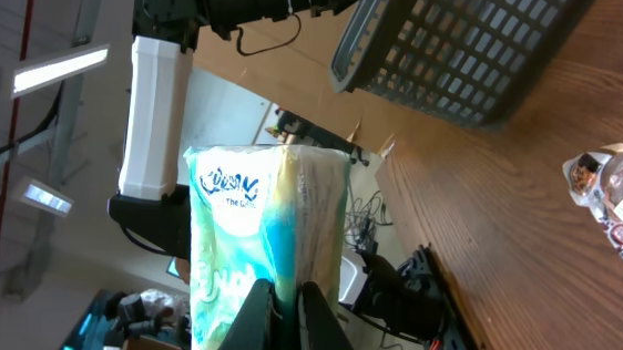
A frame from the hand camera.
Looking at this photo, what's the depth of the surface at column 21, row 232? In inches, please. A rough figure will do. 147 inches
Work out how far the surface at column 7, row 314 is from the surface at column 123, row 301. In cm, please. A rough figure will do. 423 centimeters
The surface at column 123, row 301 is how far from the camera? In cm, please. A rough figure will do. 111 centimeters
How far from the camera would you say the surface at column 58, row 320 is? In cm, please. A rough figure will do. 414 centimeters
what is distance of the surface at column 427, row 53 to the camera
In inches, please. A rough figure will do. 21 inches
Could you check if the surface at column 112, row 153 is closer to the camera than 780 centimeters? Yes
